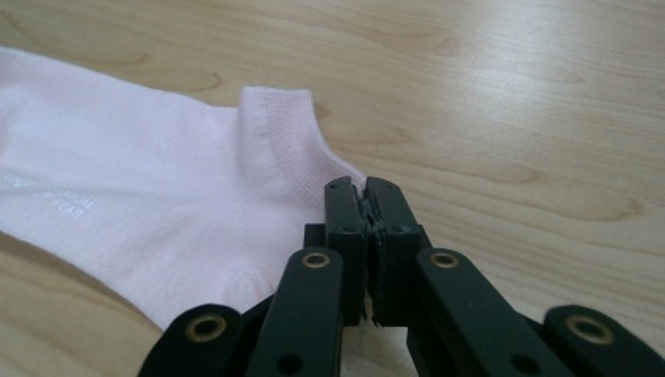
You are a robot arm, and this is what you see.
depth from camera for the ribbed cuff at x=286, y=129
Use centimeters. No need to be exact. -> I'd say 11 centimeters.
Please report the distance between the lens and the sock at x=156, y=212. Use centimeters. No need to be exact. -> It's 10 centimeters away.
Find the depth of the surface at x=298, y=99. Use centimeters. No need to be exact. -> 12 centimeters, roughly.
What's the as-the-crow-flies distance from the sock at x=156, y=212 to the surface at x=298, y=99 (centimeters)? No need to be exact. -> 6 centimeters or so.
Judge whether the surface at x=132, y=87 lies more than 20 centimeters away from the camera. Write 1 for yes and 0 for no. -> 0
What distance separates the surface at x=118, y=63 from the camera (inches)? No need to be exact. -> That's 6 inches.
